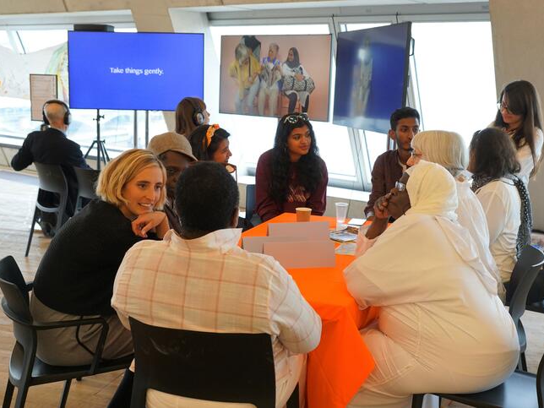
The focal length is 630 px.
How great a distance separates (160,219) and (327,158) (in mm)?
5422

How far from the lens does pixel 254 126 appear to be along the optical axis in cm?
841

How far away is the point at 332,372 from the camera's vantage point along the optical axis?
2.44 metres

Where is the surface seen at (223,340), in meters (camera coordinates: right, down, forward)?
(-0.14, 0.40, 1.85)

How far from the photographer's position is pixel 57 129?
236 inches

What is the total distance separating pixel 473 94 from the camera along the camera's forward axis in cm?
649

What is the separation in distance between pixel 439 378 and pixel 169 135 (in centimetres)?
208

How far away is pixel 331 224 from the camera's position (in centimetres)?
374

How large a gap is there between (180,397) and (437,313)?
0.98 meters

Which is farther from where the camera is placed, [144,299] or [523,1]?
[523,1]

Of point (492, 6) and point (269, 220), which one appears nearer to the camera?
point (269, 220)

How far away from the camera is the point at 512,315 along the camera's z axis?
9.27ft

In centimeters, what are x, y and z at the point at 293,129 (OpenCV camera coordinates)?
(15, -51, 430)

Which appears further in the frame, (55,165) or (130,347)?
(55,165)

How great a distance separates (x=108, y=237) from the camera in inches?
99.8

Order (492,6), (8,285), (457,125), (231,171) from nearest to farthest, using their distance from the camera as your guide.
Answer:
1. (8,285)
2. (231,171)
3. (492,6)
4. (457,125)

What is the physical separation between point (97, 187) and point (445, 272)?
147 centimetres

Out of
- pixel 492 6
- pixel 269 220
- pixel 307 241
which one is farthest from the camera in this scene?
pixel 492 6

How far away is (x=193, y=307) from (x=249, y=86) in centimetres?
562

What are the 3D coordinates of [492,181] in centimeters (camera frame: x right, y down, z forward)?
(116, -12, 333)

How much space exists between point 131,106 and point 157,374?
5.15 m

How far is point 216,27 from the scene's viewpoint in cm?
803

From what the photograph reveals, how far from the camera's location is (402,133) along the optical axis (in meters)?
4.39
